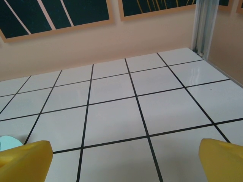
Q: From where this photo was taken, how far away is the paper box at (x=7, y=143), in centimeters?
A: Approx. 23.7 centimeters.
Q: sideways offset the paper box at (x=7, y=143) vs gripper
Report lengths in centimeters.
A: Left 18.4 centimeters.
